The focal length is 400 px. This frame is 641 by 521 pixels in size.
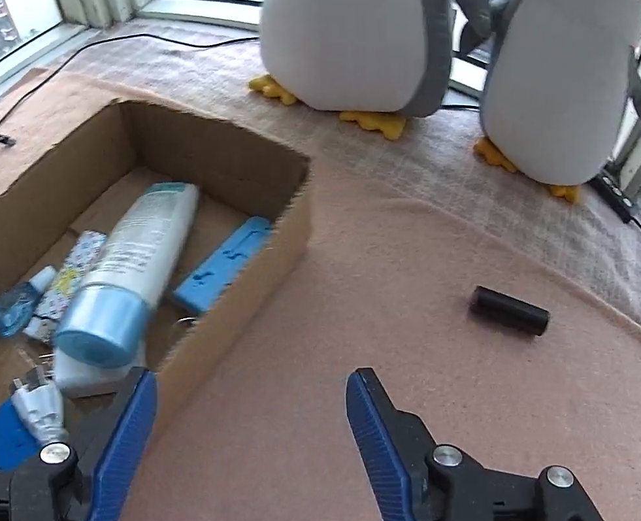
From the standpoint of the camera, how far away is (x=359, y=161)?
0.309 m

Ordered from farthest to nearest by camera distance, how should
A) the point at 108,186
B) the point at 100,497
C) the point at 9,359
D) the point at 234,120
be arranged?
1. the point at 234,120
2. the point at 108,186
3. the point at 9,359
4. the point at 100,497

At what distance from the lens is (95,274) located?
0.176 metres

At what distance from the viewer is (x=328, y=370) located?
21.2 cm

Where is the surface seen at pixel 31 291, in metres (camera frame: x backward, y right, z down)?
(-0.209, -0.183, 0.019)

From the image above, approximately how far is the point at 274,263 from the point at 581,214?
271mm

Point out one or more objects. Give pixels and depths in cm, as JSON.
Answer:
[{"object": "cardboard box", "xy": [249, 268], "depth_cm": 17.2}, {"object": "blanket-covered sill", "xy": [379, 340], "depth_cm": 22.3}]

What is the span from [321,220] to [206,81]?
0.737 ft

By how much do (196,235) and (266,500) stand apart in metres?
0.166

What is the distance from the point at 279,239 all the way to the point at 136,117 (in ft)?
0.511

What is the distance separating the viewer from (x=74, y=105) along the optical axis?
355mm

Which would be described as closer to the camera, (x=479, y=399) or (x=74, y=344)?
(x=74, y=344)

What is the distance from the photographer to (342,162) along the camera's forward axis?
30.7 cm

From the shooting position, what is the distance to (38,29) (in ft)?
1.423

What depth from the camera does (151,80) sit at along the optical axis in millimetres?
381

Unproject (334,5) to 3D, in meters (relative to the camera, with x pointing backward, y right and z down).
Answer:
(-0.263, 0.019, -0.192)

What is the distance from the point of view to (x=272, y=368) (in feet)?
0.690

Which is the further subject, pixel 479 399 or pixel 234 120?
pixel 234 120
